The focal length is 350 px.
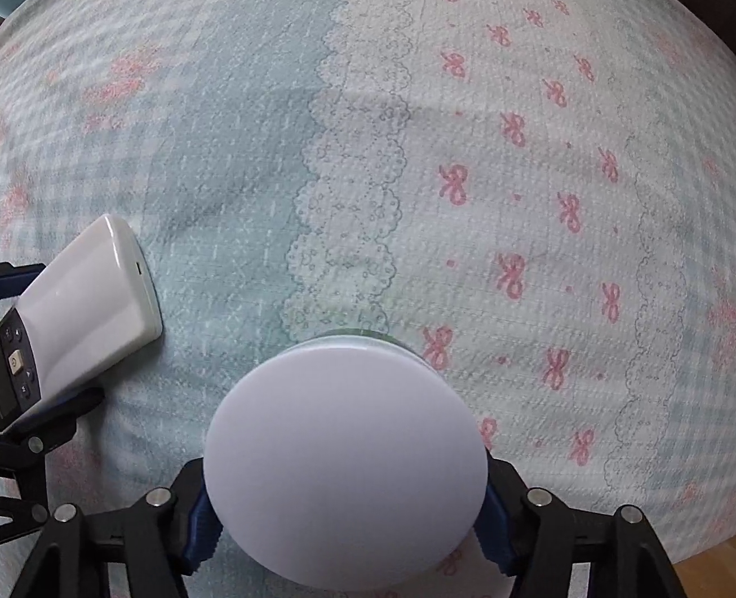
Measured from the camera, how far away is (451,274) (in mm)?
115

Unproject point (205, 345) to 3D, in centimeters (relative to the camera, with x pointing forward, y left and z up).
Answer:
(11.5, 5.8, -1.6)

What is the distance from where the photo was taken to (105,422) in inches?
4.51

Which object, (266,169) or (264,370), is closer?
(264,370)

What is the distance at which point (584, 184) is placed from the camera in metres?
0.116

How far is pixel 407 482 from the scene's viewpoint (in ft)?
0.217

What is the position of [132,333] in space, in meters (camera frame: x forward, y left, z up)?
(0.103, 0.084, -0.011)

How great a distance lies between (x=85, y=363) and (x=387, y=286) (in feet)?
0.392

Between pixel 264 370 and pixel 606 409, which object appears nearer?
pixel 264 370

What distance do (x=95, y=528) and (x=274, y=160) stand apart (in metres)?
0.131

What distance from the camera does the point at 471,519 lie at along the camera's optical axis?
0.221 feet

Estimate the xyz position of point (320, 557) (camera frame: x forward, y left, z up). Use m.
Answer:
(0.065, 0.010, -0.061)

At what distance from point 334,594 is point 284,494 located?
0.318 feet

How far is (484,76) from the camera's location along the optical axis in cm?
11.8

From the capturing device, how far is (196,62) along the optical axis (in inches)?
4.70

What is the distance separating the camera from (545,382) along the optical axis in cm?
11.2

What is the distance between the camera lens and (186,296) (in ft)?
0.380

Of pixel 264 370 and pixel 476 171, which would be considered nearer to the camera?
pixel 264 370

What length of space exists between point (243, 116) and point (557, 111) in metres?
0.130

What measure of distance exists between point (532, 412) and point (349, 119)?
0.417 feet

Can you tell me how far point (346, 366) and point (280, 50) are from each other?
0.138 metres
